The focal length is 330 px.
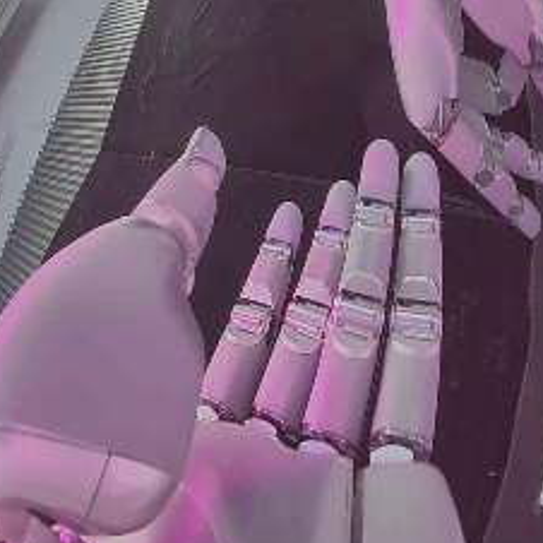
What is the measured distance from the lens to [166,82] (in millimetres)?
1078

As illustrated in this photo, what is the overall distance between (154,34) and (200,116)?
0.502 m

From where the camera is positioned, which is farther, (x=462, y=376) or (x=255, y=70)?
(x=255, y=70)

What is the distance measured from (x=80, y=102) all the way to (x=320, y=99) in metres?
1.196

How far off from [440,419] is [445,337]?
5.17 inches

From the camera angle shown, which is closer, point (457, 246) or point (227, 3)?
point (457, 246)

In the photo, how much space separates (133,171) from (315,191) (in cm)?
65.4

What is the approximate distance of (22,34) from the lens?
5.161ft

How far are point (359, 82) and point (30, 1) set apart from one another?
240.6 cm

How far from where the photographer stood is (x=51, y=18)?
1.615 meters

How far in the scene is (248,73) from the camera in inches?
37.84

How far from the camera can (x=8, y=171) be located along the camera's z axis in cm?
159.3

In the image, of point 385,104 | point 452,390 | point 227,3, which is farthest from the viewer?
point 227,3

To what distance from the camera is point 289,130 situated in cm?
88.1

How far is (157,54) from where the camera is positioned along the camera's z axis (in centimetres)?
113.2

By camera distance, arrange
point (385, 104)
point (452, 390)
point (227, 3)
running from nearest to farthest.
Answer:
point (452, 390) < point (385, 104) < point (227, 3)

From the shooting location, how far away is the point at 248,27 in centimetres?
99.4

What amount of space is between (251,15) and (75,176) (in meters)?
0.922

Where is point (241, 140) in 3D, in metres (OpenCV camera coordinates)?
(-0.081, -0.308, 0.926)

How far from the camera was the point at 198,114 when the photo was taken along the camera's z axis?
39.34 inches

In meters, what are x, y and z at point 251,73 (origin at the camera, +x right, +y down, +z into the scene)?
(-0.046, -0.500, 0.958)

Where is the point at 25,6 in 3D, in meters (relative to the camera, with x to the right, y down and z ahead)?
(-1.718, -1.585, 1.573)

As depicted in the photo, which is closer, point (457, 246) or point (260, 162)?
point (457, 246)
